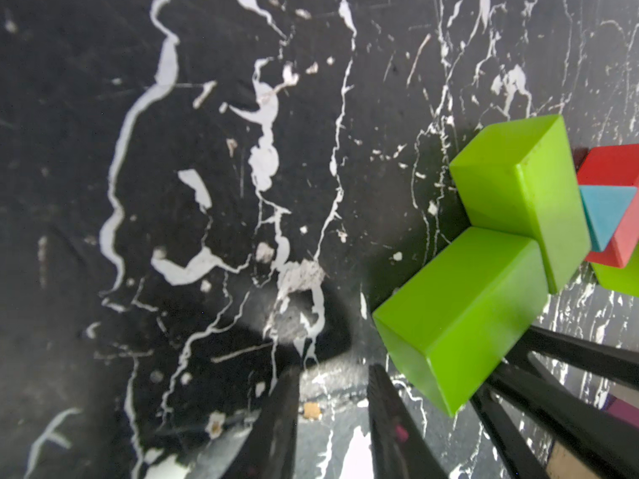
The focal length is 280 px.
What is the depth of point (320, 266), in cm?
9.6
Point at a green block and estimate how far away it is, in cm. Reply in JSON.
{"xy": [513, 174], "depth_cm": 9.4}
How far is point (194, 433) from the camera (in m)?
0.084
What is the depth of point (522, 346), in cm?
12.0
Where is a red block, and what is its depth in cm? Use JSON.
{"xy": [614, 166], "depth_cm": 15.0}
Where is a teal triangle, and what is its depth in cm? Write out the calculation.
Pixel: (606, 200)
Edge pixels: (606, 246), (608, 186)
Span in pixels = sqrt((608 - 606)^2 + (246 - 186)^2) = 60 px
Real span: about 2.5 cm
Distance from the camera = focal length * real span / span in pixels = 280 * 2.5 / 60 = 11.7 cm
